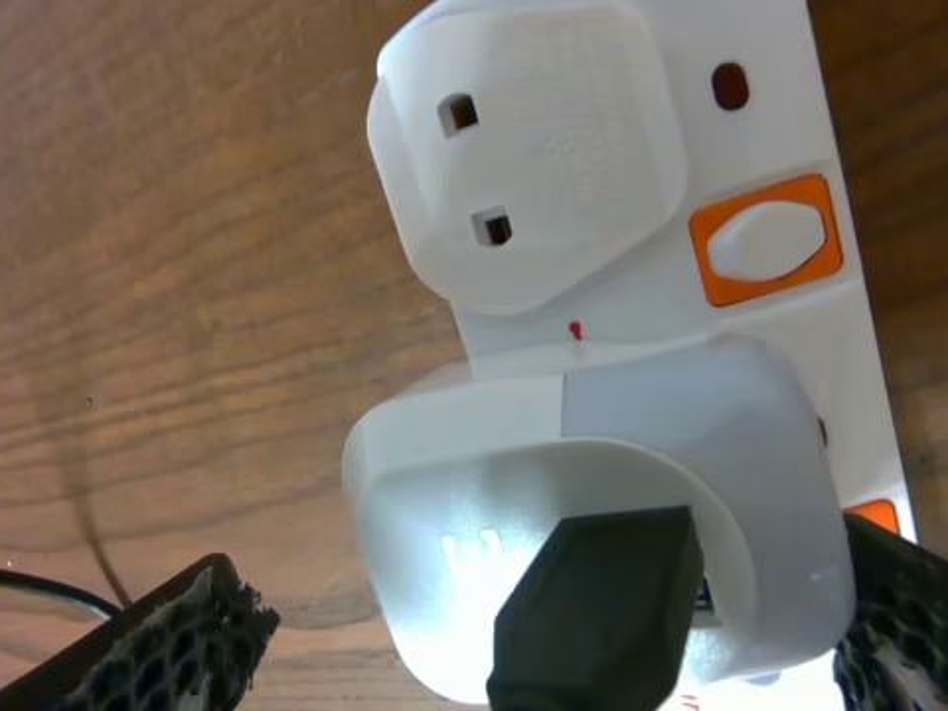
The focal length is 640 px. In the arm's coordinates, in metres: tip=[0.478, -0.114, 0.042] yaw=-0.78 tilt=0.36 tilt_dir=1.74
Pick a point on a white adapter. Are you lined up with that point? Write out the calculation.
White adapter: at (603, 131)
Spot straight below the gripper: (506, 587)
Gap right in the image ≈ 0.009 m
Gap up in the image ≈ 0.066 m
Image right, in the arm's axes = (cos(yaw), sin(yaw)) = (cos(-0.78), sin(-0.78)) = (0.711, -0.703)
Image up, in the arm's axes = (-sin(yaw), cos(yaw)) = (0.703, 0.711)
Move = gap right × image right + gap up × image up = 0.009 × (0.711, -0.703) + 0.066 × (0.703, 0.711) = (0.053, 0.041) m
New position = tip + move = (0.478, -0.114) + (0.053, 0.041) = (0.531, -0.073) m
Distance to move = √(0.053² + 0.041²) = 0.067 m
Lined up (within 0.02 m)? 0.067 ≥ 0.02, so no
